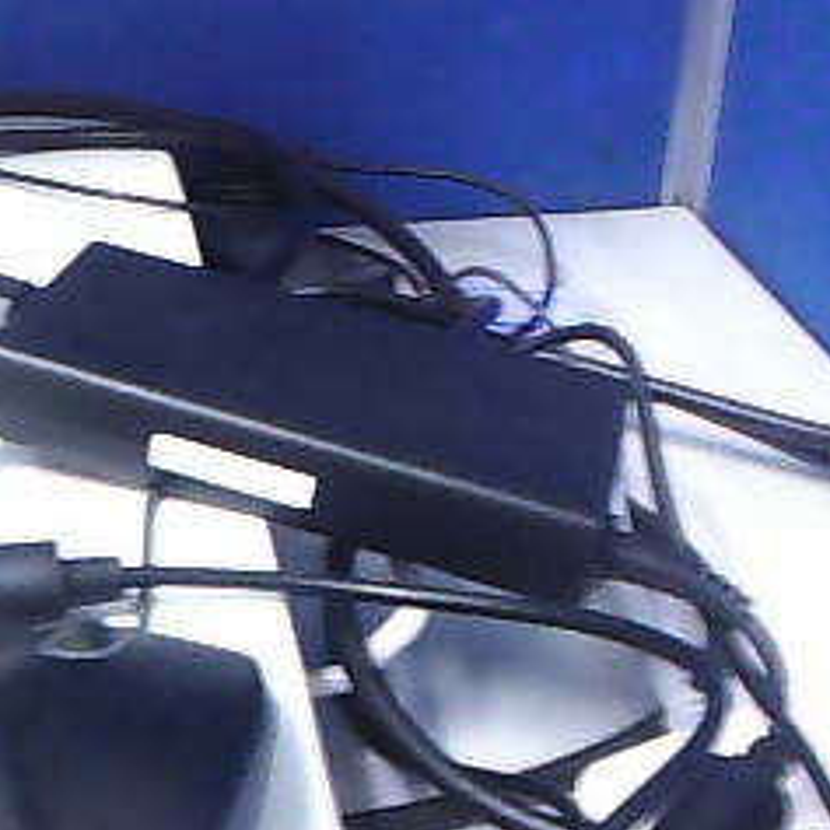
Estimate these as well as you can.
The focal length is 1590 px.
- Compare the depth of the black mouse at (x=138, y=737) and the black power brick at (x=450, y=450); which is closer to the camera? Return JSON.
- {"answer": "black mouse"}
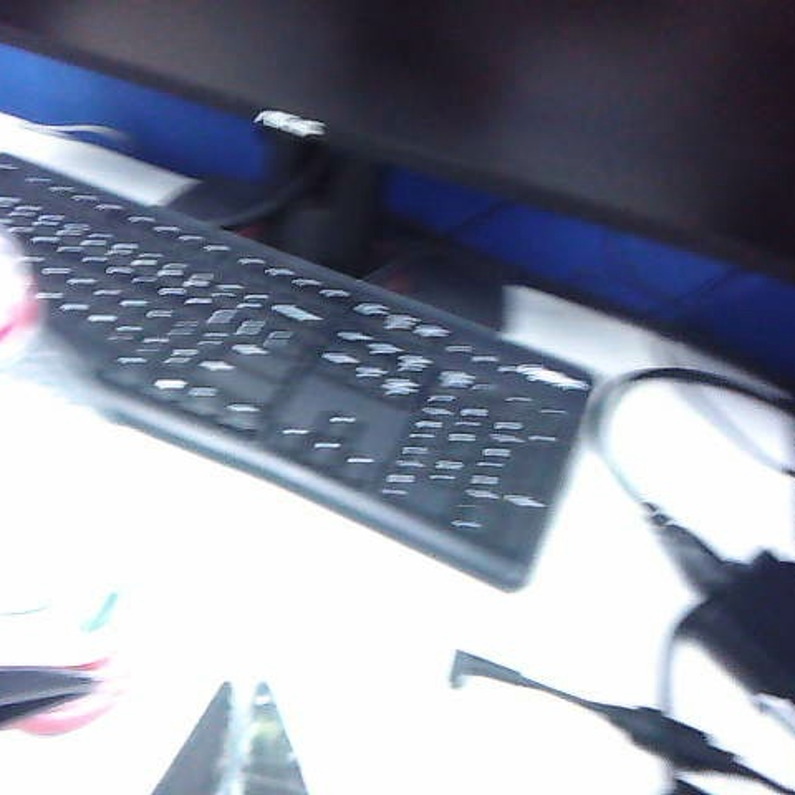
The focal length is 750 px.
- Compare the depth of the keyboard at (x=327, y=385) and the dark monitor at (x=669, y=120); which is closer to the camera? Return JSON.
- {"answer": "dark monitor"}
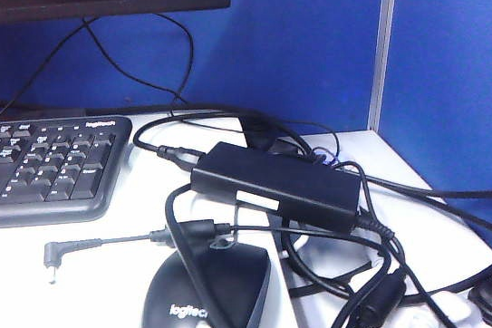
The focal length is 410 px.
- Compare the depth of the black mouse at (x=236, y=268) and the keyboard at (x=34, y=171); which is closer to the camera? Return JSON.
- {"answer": "black mouse"}
